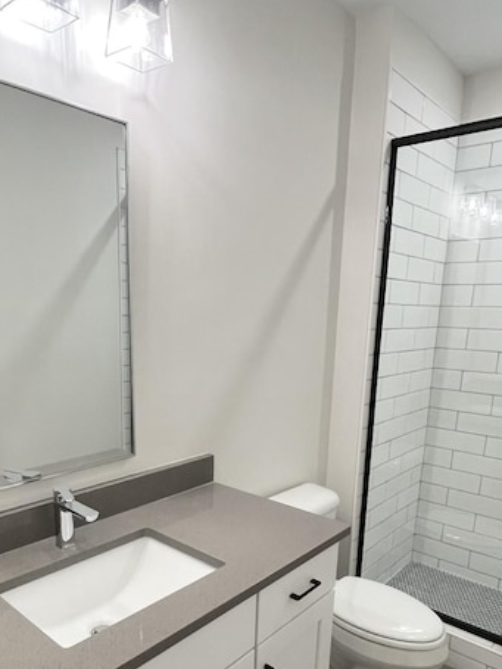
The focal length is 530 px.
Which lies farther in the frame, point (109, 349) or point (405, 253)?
point (405, 253)

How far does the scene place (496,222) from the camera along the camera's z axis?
2.69 metres

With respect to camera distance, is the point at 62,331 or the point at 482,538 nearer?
the point at 62,331

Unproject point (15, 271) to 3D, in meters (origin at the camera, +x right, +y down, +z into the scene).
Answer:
(-0.53, -0.13, 1.21)

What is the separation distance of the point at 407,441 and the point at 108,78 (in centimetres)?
203

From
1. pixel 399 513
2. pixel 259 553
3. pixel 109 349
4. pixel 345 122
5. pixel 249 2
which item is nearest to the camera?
pixel 259 553

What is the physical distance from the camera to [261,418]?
1.89 metres

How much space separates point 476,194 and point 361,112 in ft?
2.85

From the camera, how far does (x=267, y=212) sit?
187 cm

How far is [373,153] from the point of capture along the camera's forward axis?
7.18 ft

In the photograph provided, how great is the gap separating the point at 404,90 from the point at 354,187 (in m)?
0.40

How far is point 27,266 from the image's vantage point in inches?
48.6

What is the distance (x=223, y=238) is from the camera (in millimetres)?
1708

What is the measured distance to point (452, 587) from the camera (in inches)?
101

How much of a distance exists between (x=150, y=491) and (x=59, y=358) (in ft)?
1.52

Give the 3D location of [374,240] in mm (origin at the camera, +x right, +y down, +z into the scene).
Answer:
(474, -335, 2182)

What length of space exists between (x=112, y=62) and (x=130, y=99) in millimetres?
82

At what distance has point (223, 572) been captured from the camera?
1064mm

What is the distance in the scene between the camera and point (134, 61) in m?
1.43

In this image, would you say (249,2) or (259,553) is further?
(249,2)

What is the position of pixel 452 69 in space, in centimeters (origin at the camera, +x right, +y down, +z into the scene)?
(89, -113, 267)

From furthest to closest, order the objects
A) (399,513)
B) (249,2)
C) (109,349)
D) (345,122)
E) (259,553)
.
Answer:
(399,513) → (345,122) → (249,2) → (109,349) → (259,553)

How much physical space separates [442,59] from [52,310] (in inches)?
82.8
